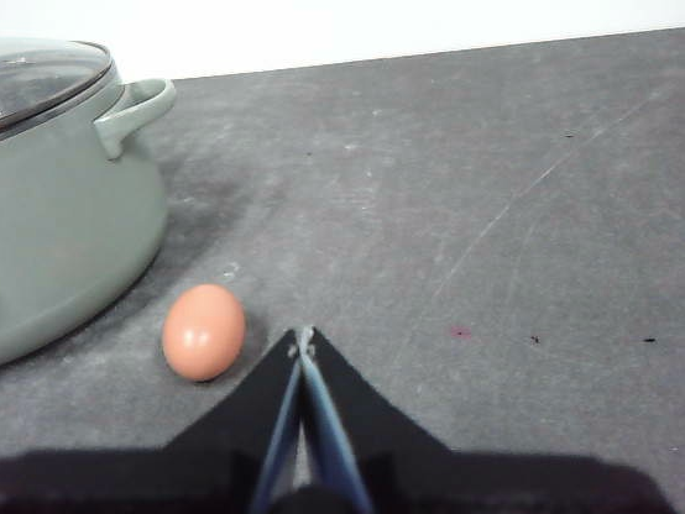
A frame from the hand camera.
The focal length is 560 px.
the egg along-axis offset from the gripper tips (inches): 5.1
the pot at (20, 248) distance along gripper axis (inches): 6.1
fingertip-to-pot lateral offset (inches; count left as positive): +5.8
lateral move to align with the egg (inches; use signs: + is left): +2.0
